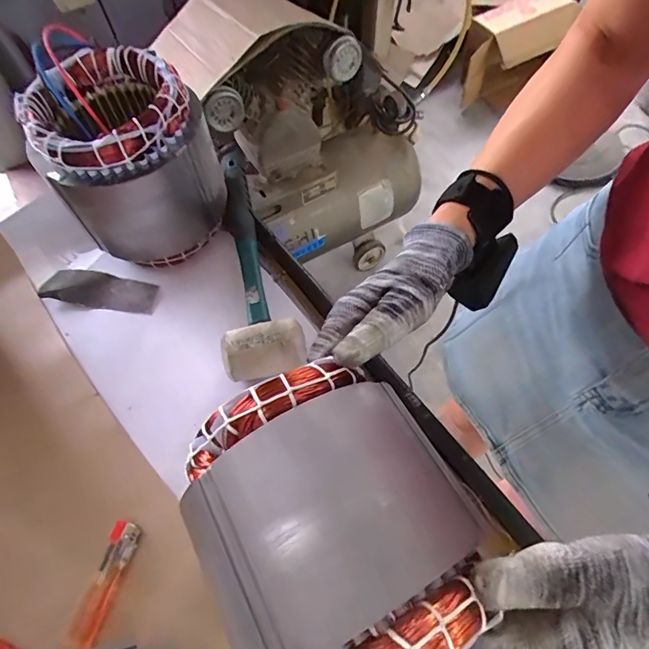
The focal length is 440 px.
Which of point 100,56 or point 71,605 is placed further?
point 100,56

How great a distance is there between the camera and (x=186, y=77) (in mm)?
836

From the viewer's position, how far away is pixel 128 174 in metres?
0.362

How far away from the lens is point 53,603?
321 millimetres

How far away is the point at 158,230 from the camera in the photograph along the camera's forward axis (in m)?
0.427

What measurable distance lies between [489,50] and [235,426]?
199.2cm

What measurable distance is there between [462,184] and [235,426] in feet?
0.748

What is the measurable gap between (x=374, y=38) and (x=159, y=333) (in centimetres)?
133.7

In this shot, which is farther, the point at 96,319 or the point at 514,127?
the point at 96,319

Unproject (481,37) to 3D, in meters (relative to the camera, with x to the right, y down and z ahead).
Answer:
(0.606, -1.109, 1.715)

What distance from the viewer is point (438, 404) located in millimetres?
753

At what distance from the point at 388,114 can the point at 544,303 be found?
2.782ft

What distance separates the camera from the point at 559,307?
0.421 metres

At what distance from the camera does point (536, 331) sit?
0.456 metres

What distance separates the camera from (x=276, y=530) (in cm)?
20.5

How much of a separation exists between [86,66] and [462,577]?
0.483 metres

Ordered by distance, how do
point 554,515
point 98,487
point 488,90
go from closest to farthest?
point 98,487 < point 554,515 < point 488,90

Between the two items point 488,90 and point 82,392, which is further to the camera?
point 488,90

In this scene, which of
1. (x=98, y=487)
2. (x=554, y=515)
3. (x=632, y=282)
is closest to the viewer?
(x=632, y=282)

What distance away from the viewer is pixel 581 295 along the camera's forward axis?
1.285 ft

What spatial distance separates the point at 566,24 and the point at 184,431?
2165 millimetres

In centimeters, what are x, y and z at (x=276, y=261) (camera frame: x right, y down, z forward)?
(-5.2, -6.8, 47.1)

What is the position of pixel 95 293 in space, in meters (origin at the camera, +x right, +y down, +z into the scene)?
(-0.240, -0.033, 0.455)
